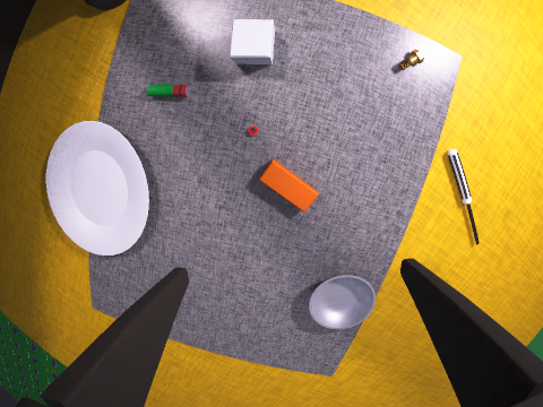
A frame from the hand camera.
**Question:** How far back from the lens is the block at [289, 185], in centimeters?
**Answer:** 31.8 cm.

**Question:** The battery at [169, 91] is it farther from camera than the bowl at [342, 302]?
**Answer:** No.

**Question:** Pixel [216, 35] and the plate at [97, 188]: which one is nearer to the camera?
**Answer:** Pixel [216, 35].

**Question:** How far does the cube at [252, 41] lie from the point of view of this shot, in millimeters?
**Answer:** 255 mm.

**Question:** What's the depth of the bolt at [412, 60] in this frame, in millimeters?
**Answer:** 273 mm.

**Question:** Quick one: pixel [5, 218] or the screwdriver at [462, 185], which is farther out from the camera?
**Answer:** Pixel [5, 218].

